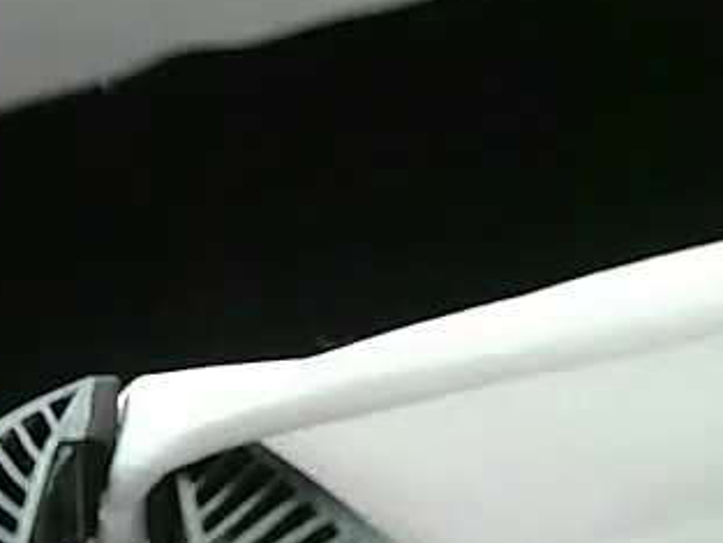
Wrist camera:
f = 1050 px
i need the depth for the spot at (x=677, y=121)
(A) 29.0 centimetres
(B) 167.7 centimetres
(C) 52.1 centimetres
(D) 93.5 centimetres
(C) 52.1 centimetres

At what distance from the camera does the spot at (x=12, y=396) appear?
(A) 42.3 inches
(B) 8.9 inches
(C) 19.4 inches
(C) 19.4 inches

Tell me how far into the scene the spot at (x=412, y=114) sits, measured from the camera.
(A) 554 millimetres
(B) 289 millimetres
(A) 554 millimetres

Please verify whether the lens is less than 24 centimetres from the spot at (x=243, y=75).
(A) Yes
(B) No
(B) No

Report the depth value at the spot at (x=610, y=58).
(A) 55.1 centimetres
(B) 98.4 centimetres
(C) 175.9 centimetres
(A) 55.1 centimetres

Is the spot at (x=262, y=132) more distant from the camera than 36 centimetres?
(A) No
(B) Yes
(B) Yes

